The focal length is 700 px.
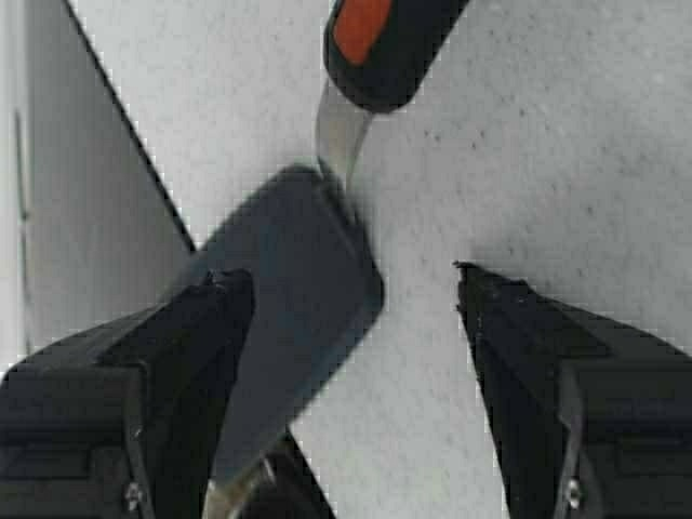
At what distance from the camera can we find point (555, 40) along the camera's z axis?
13.0 cm

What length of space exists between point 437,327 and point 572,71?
0.254 ft

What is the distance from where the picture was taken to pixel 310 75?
0.669ft

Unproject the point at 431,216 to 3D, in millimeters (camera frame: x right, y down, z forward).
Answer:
(14, -6, 172)

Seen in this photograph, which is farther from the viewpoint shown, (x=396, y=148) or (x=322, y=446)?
(x=322, y=446)

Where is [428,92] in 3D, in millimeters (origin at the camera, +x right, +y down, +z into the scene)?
(12, -35, 161)

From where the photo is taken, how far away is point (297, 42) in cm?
20.5

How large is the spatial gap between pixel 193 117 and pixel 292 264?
0.10m

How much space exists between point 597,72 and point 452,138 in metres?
0.04

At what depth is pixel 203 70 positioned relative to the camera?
0.859 ft

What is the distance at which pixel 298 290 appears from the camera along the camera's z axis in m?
0.21

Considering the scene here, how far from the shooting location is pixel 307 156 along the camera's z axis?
21.4 centimetres

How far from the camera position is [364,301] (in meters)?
0.19

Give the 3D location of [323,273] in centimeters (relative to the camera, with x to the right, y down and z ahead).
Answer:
(-1.5, 0.9, 20.2)

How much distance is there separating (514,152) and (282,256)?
0.09 m

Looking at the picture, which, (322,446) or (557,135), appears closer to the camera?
(557,135)

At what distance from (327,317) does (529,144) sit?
0.09 m

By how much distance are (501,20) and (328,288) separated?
0.09 metres

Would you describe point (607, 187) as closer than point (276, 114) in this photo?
Yes

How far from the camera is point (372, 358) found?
20.9 centimetres

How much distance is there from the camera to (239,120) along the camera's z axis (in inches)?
9.78
